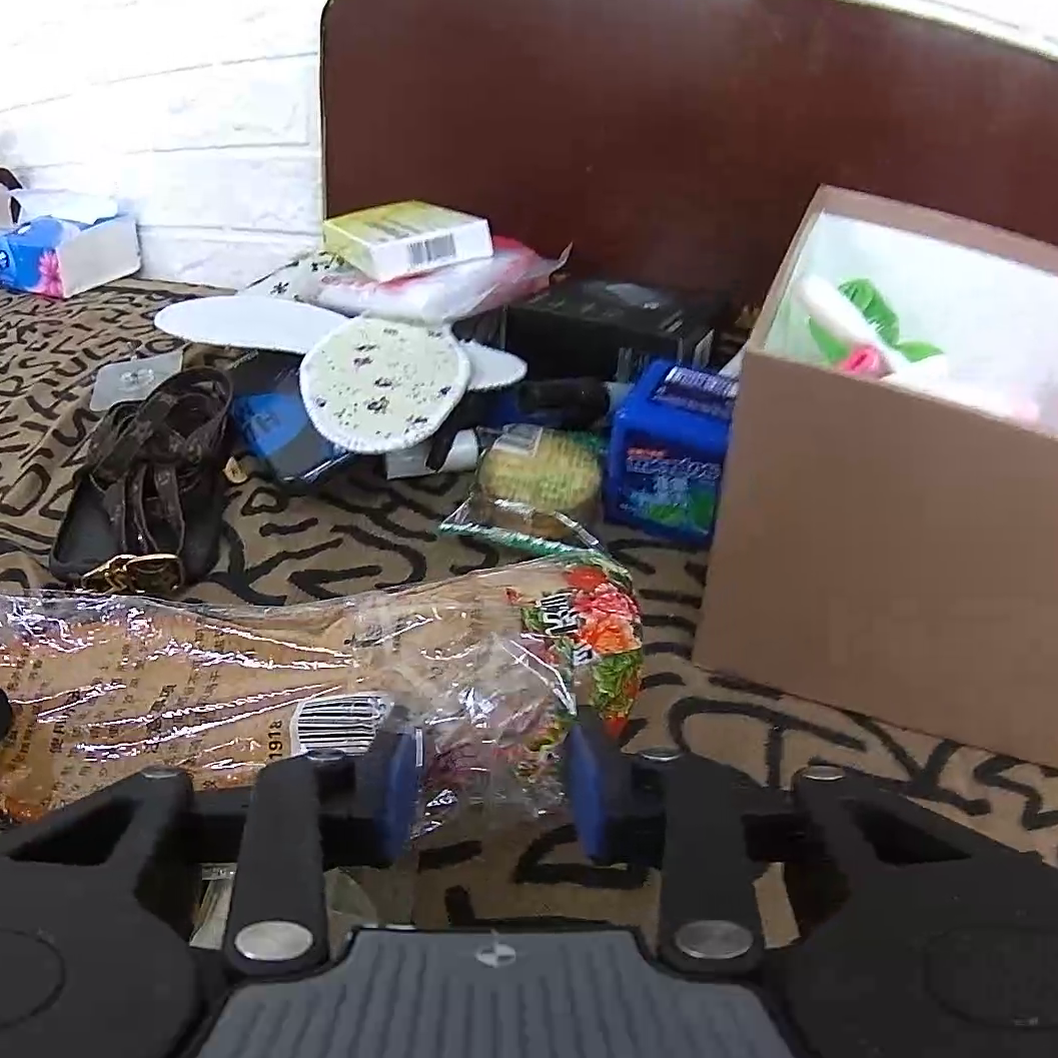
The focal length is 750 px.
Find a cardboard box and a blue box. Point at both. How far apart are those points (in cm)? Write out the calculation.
Cardboard box: at (933, 566), depth ≈ 18.0 cm
Blue box: at (672, 425), depth ≈ 26.8 cm
Difference across the image ≈ 7.4 cm
Depth difference = 26.8 - 18.0 = 8.8 cm
Total distance = √(difference across the image² + depth difference²) = √(7.4² + 8.8²) = 11.5 cm
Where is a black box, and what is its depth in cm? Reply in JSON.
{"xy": [583, 326], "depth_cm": 36.4}
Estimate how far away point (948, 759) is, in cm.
20.3
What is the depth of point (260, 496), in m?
0.306
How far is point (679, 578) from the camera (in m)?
0.277
